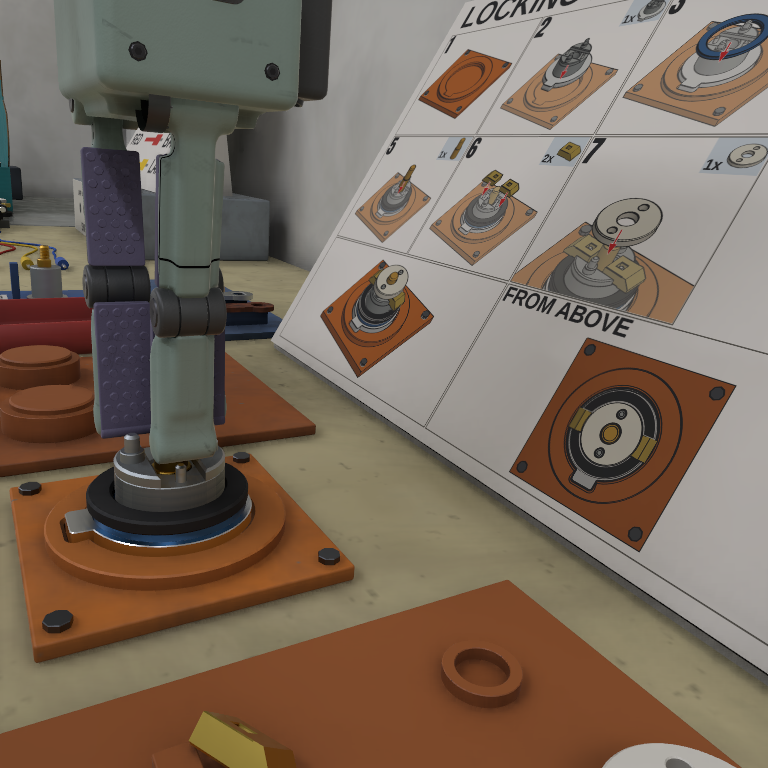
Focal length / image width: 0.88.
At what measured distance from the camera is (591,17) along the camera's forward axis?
15.61 inches

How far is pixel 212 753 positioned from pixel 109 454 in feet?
0.63

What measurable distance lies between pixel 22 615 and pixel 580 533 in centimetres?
19.5

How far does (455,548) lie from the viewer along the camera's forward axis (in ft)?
0.86

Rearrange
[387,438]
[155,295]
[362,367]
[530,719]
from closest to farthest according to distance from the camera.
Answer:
[530,719], [155,295], [387,438], [362,367]

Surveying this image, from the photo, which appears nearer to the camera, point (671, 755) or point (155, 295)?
point (671, 755)

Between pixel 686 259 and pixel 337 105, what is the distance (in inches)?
25.45

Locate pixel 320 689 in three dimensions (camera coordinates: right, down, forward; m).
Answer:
(-0.017, 0.080, 0.178)

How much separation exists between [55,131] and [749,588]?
78.33 inches

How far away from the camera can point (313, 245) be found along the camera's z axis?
3.020 feet

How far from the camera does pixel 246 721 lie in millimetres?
166

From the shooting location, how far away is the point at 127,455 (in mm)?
232

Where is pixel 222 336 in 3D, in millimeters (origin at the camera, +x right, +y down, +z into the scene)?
(-59, -17, 249)

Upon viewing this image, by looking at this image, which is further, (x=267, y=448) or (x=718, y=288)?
(x=267, y=448)

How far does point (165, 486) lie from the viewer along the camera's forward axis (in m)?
0.23

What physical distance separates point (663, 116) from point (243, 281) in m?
0.56

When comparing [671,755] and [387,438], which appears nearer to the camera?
[671,755]

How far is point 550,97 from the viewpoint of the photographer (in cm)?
39.3

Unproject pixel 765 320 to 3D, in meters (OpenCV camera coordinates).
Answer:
(0.137, -0.023, 0.245)

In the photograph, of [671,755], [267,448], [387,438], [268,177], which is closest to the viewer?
[671,755]

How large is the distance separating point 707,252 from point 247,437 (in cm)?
22.5

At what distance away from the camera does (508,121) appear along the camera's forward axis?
0.41 meters

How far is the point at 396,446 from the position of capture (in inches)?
14.04
